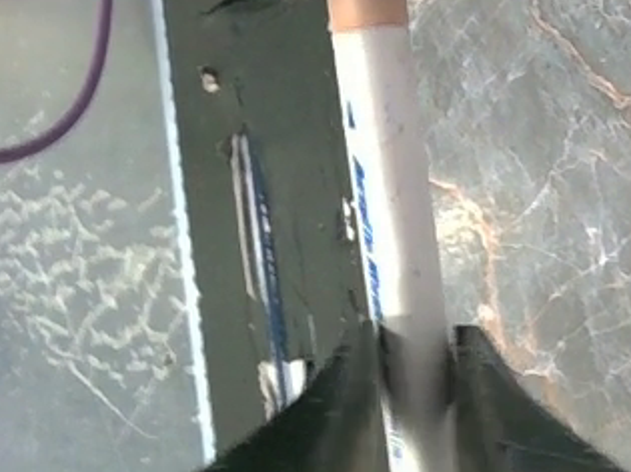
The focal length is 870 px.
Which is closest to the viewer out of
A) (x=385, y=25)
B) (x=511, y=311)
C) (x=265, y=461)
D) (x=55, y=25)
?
(x=265, y=461)

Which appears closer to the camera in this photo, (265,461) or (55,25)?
(265,461)

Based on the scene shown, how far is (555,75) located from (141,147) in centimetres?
24.8

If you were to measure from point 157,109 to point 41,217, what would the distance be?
14.9cm

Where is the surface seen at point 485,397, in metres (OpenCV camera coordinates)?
(0.021, 0.020, 0.105)

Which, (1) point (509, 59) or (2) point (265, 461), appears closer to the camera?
(2) point (265, 461)

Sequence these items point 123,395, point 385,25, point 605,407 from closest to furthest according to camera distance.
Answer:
point 385,25 < point 605,407 < point 123,395

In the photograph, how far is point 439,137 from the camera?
0.945 ft

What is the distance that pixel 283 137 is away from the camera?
354 millimetres

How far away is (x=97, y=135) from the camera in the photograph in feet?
1.583

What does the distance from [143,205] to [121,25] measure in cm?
9.8

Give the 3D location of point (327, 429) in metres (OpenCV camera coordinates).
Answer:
(0.002, 0.021, 0.096)

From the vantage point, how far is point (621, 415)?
0.761 feet

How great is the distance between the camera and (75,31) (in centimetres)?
50.9

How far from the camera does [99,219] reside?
0.481 m

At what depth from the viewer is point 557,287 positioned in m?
0.250

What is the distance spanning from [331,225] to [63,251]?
0.780ft

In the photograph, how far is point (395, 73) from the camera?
0.446 ft

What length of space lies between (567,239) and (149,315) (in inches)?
9.68

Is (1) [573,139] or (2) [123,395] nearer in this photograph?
(1) [573,139]

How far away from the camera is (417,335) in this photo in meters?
0.140

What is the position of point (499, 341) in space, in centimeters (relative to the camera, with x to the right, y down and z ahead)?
(5.8, 3.3, 26.7)

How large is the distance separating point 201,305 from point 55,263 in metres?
0.161
